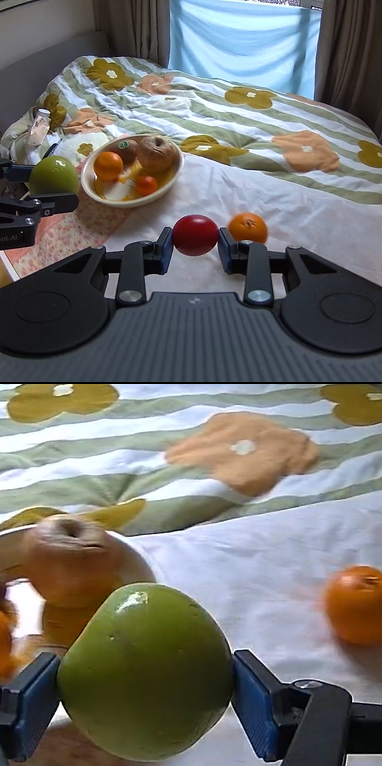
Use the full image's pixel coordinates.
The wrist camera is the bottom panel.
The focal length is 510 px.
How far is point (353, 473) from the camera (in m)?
0.858
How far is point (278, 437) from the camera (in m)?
0.958
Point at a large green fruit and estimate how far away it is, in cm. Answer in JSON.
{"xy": [146, 671], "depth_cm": 12.0}
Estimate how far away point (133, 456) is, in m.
0.951
